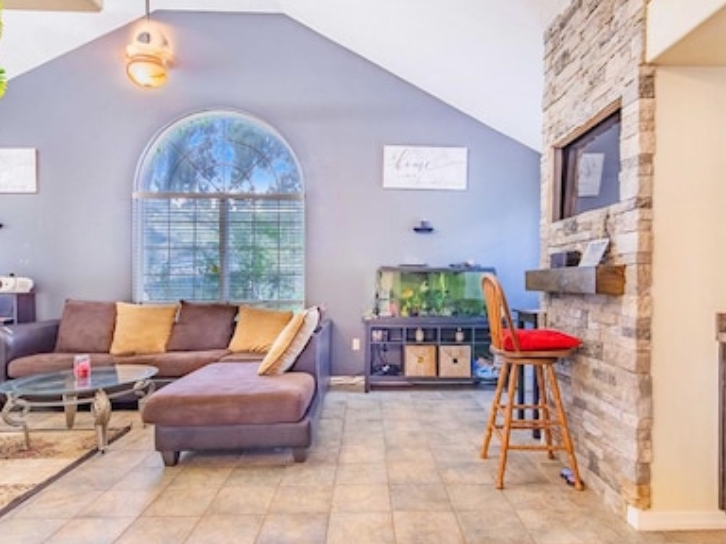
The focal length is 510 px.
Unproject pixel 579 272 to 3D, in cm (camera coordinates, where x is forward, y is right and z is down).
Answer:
(247, 109, 1)

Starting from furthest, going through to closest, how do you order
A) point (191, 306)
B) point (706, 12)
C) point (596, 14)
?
point (191, 306), point (596, 14), point (706, 12)

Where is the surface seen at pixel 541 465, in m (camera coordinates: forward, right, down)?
(2.93, 1.08, 1.17)

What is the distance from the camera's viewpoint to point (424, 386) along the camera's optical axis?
16.4 ft

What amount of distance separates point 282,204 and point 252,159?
1.89 ft

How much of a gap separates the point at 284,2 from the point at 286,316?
312cm

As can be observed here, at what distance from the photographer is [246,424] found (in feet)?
9.88

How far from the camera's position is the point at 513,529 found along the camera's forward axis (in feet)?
7.09

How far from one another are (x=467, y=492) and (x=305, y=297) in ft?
10.4

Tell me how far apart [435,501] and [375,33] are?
408 centimetres

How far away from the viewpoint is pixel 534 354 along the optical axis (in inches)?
104

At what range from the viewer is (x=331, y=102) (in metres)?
5.45

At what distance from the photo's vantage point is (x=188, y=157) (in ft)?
18.2

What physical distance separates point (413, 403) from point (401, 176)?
236cm

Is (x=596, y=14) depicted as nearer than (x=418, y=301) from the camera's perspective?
Yes

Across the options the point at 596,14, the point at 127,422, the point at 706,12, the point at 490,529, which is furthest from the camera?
the point at 127,422

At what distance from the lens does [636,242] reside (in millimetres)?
2209

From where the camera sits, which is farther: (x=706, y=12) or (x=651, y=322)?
(x=651, y=322)

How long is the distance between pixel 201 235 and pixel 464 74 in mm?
3093

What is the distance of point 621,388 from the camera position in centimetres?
229

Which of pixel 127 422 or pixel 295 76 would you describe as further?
pixel 295 76

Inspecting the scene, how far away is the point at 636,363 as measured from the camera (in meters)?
2.17

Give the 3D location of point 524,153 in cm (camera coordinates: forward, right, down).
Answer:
(540, 175, -126)
